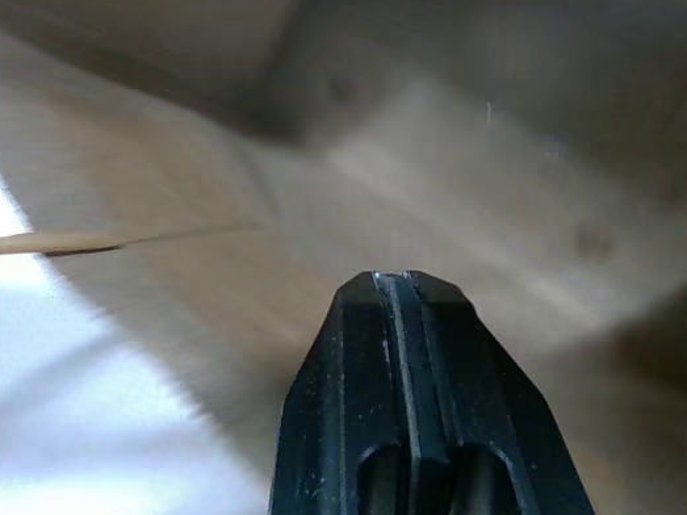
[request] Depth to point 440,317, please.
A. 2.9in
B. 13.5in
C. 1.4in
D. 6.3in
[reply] A.
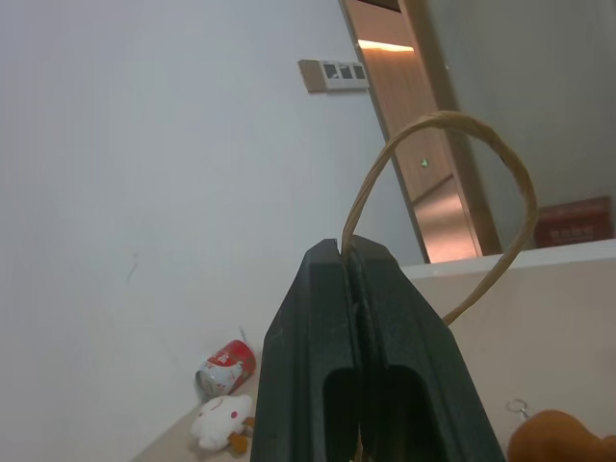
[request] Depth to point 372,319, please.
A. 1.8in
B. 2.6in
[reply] B.
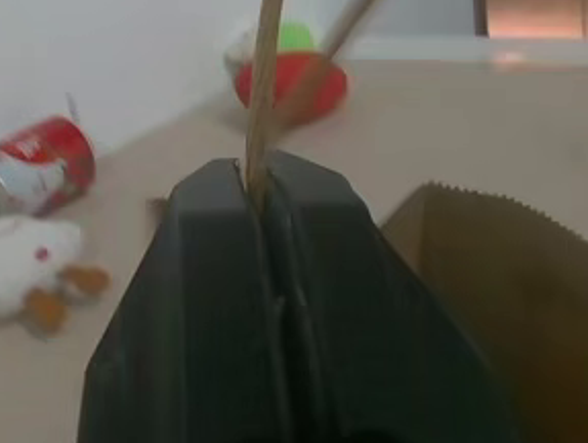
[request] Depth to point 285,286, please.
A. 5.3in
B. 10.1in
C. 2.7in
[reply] C.
